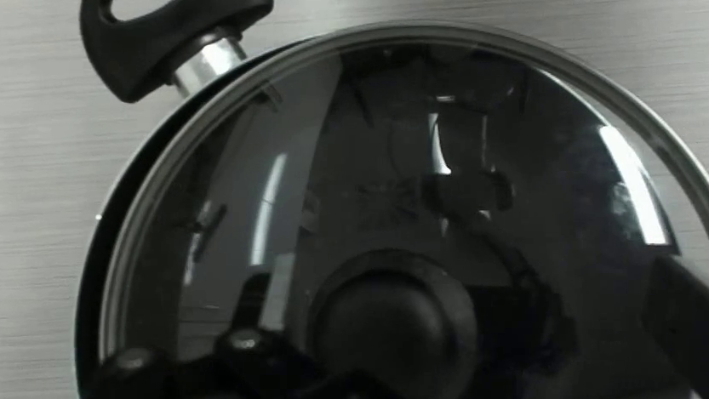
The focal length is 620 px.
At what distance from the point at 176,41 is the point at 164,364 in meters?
0.192

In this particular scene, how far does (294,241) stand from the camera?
0.252 meters

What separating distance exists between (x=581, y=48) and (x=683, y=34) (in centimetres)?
5.7

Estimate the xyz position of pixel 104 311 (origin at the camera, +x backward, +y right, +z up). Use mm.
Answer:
(-260, -104, -47)

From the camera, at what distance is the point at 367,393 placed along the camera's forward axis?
3.69 inches

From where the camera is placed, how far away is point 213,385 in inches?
4.37

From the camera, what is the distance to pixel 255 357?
0.110 metres

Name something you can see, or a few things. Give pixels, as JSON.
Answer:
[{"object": "lid", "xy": [424, 213]}]

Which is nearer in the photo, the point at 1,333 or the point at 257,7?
the point at 257,7

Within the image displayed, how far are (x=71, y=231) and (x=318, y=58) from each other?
0.681 ft

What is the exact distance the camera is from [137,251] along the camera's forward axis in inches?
10.33

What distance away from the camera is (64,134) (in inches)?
15.06

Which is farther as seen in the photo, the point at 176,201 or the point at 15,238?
the point at 15,238

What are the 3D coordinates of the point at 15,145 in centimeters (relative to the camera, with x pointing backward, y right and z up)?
(-38.5, -20.7, 3.3)

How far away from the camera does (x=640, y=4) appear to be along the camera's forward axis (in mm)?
362

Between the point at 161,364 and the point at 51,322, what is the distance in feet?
0.995

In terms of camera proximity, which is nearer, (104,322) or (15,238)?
(104,322)

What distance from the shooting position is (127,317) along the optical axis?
0.261 m
